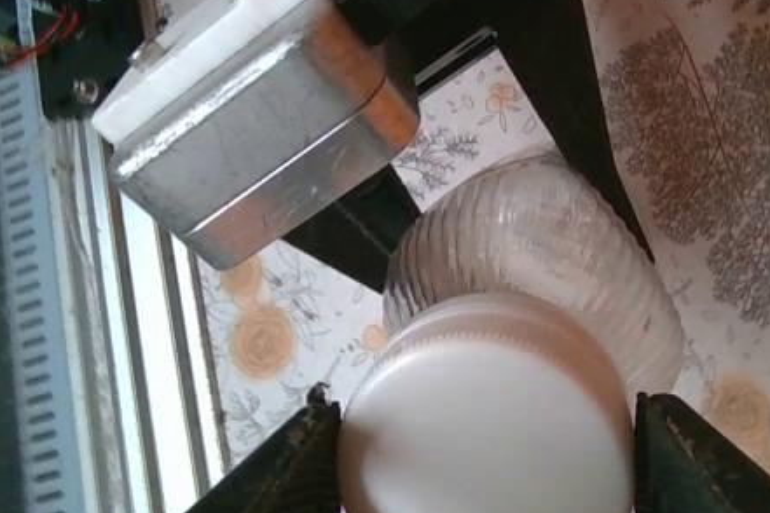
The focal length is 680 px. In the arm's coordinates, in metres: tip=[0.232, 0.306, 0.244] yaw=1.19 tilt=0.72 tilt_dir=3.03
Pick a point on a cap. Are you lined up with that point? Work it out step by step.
Cap: at (488, 451)
Where the gripper would land, going straight down: (488, 432)
Gap right in the image ≈ 0.003 m
Gap up in the image ≈ -0.001 m
Image right, in the arm's axes = (cos(yaw), sin(yaw)) = (cos(1.19), sin(1.19)) = (0.372, 0.928)
Image up, in the arm's axes = (-sin(yaw), cos(yaw)) = (-0.928, 0.372)
Move = gap right × image right + gap up × image up = 0.003 × (0.372, 0.928) + (-0.001) × (-0.928, 0.372) = (0.002, 0.002) m
Goal = tip + move = (0.232, 0.306) + (0.002, 0.002) = (0.234, 0.308) m
Length of the move = √(0.002² + 0.002²) = 0.003 m
Lined up (within 0.02 m)? 0.003 < 0.02, so yes
